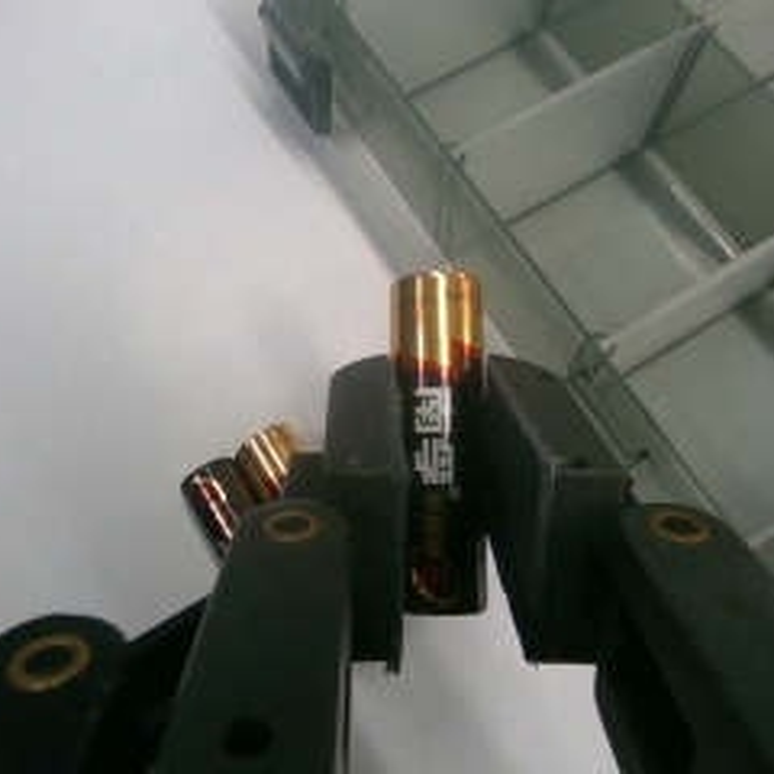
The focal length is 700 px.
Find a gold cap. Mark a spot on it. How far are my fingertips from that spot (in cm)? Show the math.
Where the fingertips would meet: pixel (428, 427), depth ≈ 11.2 cm
Gold cap: pixel (436, 307), depth ≈ 10.2 cm
Forward = object depth − fingertip depth = 10.2 − 11.2 = -1.0 cm
Right of the fingertips ≈ 0.0 cm
Down from the fingertips ≈ -1.8 cm
Straight-line distance = √(forward² + right² + down²) = √((-1.0)² + 0.0² + (-1.8)²) = 2.1 cm
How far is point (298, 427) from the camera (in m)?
0.169
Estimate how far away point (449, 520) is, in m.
0.095
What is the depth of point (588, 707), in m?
0.146
